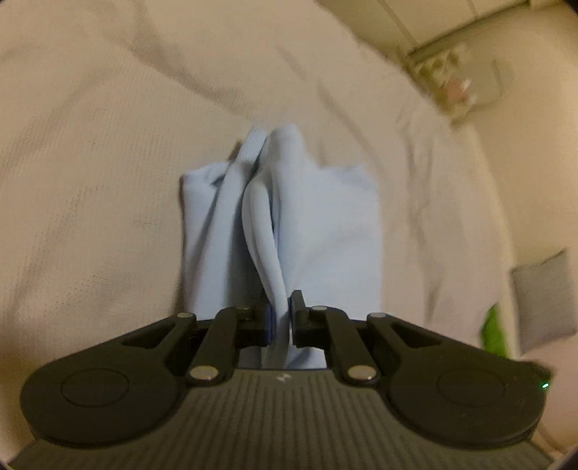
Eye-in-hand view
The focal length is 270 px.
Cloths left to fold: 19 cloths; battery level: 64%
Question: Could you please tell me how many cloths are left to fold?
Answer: There are 19 cloths left to fold.

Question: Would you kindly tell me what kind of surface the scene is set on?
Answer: A soft, beige fabric cover

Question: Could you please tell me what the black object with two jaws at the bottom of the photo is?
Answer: It is a gripper.

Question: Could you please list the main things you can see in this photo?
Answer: Grey-blue cloth, black gripper, beige patterned fabric

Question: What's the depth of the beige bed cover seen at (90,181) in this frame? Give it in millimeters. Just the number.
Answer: 136

